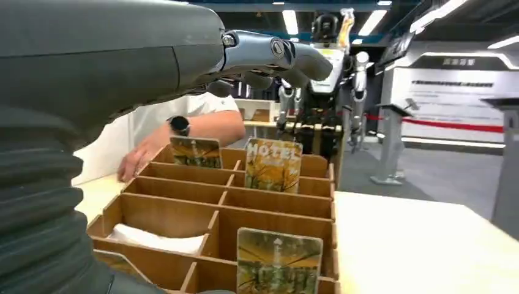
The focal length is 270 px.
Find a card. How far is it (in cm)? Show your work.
Position in the image: (195, 151)
Edge pixels: (171, 149), (220, 154)
Apparent size = √((220 - 171)² + (154 - 149)²) = 49 px
Actual size ≈ 5.2 cm
Depth = focal length × actual size / apparent size = 270 × 5.2 / 49 = 28.7 cm
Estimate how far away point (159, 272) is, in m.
0.19
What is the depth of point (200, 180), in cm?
27.7
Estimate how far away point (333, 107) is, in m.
2.25
